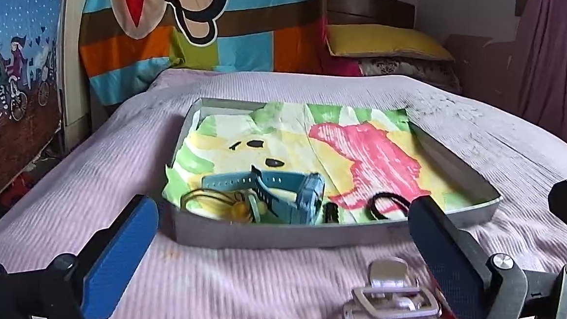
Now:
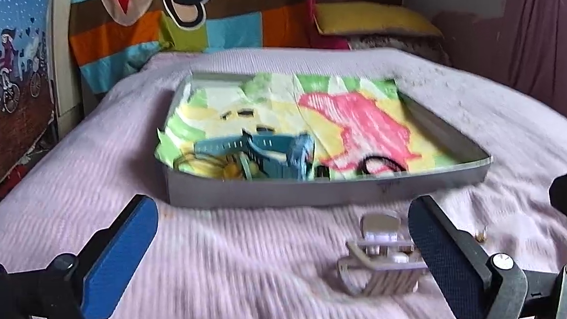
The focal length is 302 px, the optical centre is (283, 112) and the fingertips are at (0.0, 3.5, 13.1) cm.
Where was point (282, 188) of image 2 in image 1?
[290, 230]
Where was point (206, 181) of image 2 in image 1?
[214, 223]
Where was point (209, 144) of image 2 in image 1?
[217, 179]
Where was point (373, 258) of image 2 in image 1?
[378, 304]
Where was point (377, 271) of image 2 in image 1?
out of view
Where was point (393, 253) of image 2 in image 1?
[398, 297]
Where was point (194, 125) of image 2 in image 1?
[202, 156]
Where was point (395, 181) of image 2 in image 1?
[404, 223]
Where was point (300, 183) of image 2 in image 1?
[308, 227]
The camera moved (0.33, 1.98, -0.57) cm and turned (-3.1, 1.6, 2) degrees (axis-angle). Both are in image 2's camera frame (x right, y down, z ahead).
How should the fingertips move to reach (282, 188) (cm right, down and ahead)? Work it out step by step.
In image 1: (290, 230)
Lens distortion: too large to triangulate
Depth by eye ~ 22.3 cm
Right of the camera = (x - centre x) * depth / focal length = (282 - 283) * 22.3 / 302 = -0.1 cm
Down from the camera = (y - centre y) * depth / focal length = (188 - 112) * 22.3 / 302 = 5.6 cm
Offset = (right, down, depth) - fingertips = (-0.1, 5.6, 22.3) - (0.0, 3.5, 13.1) = (-0.1, 2.1, 9.2) cm
Between the fingers? no
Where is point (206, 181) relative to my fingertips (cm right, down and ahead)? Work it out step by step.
In image 1: (214, 223)
Lens distortion: too large to triangulate
Depth by eye ~ 20.8 cm
Right of the camera ~ -5.5 cm
Down from the camera ~ 5.0 cm
Offset = (right, down, depth) - fingertips = (-5.5, 5.0, 20.8) - (0.0, 3.5, 13.1) = (-5.5, 1.5, 7.7) cm
Between the fingers? no
